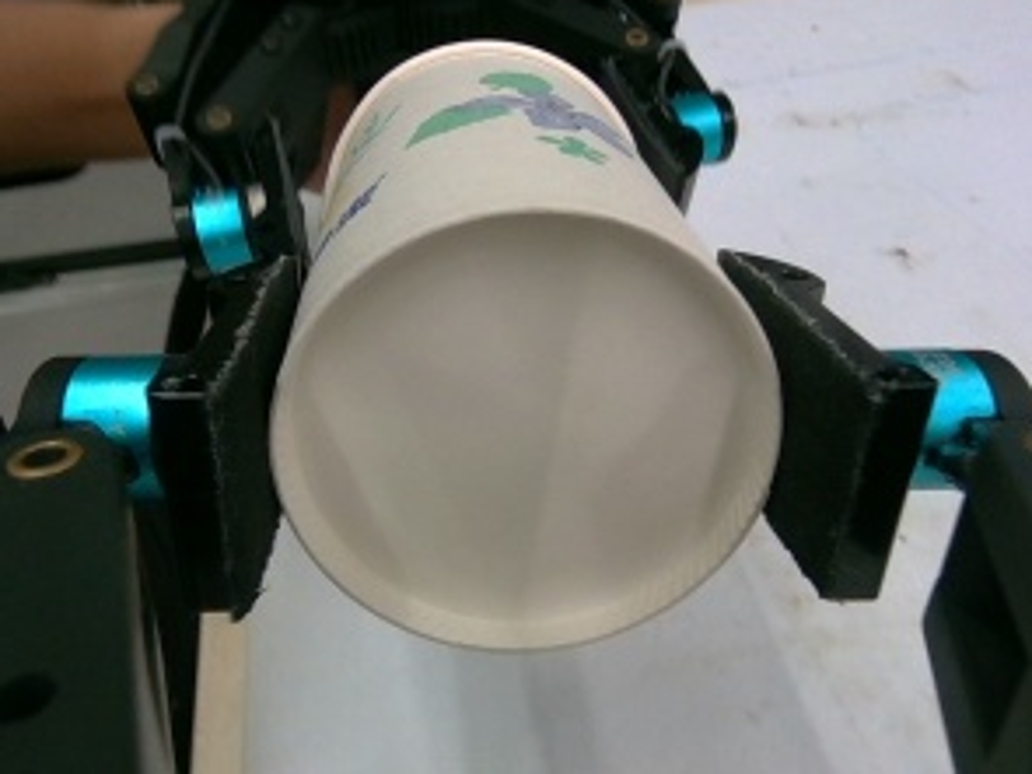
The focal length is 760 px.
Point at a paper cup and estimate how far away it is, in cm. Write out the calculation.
Pixel: (526, 401)
Endpoints: (285, 502), (686, 234)
Span in pixels = √((686 − 285)² + (502 − 234)²) = 482 px
Actual span ≈ 5.1 cm
Depth = focal length × actual span / span in pixels = 760 × 5.1 / 482 = 8.0 cm
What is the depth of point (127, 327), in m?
1.350
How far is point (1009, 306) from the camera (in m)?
0.274
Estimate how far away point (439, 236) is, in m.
0.073
